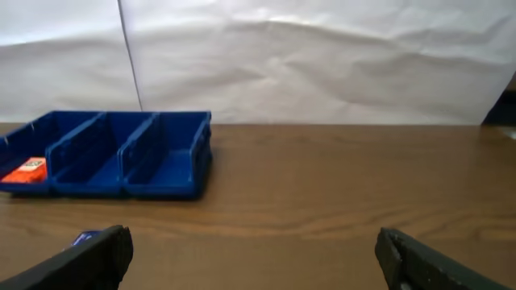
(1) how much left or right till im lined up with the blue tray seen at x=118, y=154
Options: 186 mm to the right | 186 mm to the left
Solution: 186 mm to the left
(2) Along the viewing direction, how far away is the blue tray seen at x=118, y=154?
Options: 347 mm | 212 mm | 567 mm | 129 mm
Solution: 347 mm
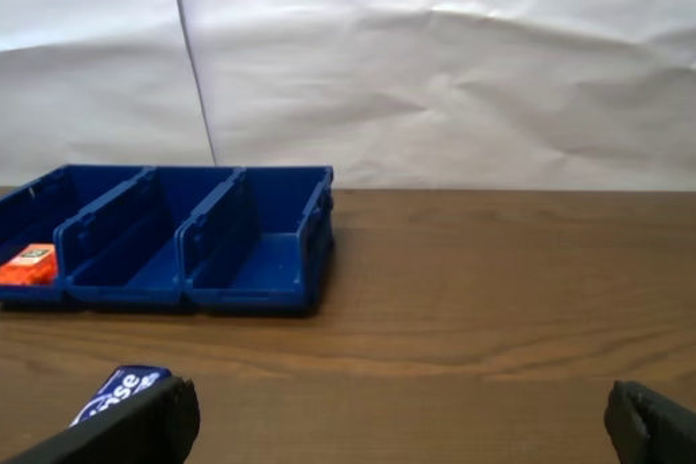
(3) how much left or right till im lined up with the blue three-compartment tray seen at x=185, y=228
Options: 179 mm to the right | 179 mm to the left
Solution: 179 mm to the left
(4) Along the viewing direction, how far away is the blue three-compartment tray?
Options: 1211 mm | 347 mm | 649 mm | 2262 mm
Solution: 347 mm
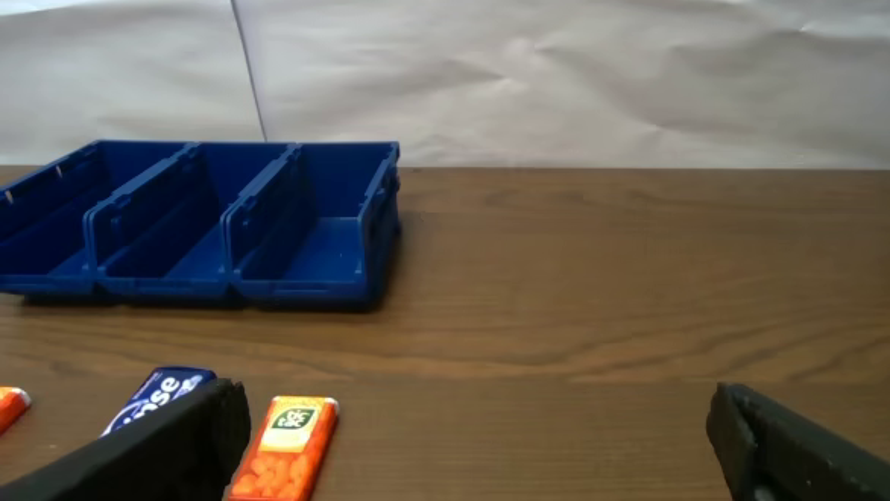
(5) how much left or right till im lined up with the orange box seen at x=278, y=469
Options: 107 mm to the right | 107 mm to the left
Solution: 107 mm to the left
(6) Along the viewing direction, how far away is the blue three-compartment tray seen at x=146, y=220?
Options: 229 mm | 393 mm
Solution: 393 mm
